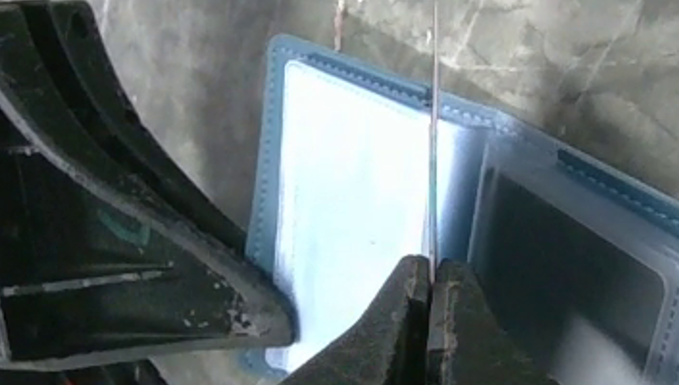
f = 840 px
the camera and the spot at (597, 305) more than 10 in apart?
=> nope
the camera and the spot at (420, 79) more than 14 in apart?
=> nope
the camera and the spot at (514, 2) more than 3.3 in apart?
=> yep
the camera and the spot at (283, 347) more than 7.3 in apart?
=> yep
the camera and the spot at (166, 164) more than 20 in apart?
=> nope
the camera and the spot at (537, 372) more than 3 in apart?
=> yep
